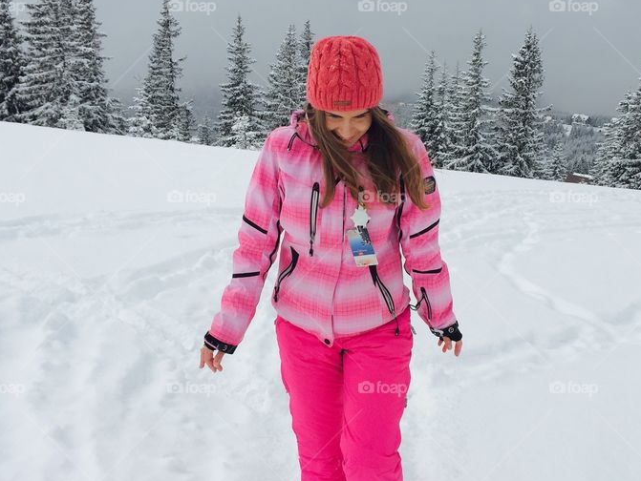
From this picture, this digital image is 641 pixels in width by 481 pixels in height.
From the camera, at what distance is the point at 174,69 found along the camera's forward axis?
114 feet

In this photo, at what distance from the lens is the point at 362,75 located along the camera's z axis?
1.87 m

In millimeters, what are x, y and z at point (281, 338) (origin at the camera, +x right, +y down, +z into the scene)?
(-164, 415, 2289)

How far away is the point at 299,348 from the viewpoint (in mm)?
2208

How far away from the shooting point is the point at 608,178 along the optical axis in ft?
100

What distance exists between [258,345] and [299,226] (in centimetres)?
218

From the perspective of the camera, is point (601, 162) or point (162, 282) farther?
point (601, 162)

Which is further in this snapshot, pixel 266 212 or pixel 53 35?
pixel 53 35

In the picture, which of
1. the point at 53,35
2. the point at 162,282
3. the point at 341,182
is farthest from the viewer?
the point at 53,35

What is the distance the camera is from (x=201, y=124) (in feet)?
153

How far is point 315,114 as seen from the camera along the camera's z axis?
1971 mm

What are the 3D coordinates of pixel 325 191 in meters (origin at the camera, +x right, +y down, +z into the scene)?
(0.02, -0.18, 1.99)

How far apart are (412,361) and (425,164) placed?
2.11 meters

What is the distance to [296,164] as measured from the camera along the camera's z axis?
203cm

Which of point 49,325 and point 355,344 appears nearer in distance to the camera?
point 355,344

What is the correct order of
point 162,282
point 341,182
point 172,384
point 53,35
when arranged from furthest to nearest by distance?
point 53,35 → point 162,282 → point 172,384 → point 341,182

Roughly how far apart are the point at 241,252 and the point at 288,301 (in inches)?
10.7

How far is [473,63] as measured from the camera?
30.4 metres

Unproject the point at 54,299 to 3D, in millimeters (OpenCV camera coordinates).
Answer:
(-2098, 469, 4447)

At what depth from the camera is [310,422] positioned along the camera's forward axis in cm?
226

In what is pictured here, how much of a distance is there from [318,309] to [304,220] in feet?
1.17

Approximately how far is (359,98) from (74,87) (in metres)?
31.0

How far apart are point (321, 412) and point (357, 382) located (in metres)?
0.24
